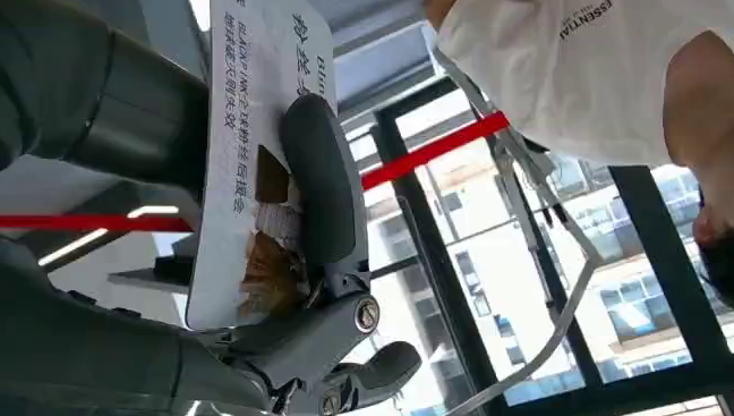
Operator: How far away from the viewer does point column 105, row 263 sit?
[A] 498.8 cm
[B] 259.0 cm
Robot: [B] 259.0 cm
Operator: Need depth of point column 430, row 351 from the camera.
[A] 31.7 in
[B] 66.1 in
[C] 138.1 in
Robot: [C] 138.1 in
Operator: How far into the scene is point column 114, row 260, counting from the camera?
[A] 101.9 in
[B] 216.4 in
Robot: [A] 101.9 in
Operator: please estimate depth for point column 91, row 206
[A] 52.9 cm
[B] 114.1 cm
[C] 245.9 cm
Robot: [C] 245.9 cm
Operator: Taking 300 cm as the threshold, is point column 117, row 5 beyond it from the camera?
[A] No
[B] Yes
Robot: [A] No
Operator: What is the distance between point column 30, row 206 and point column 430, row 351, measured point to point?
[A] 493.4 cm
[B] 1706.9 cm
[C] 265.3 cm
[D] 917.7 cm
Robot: [C] 265.3 cm
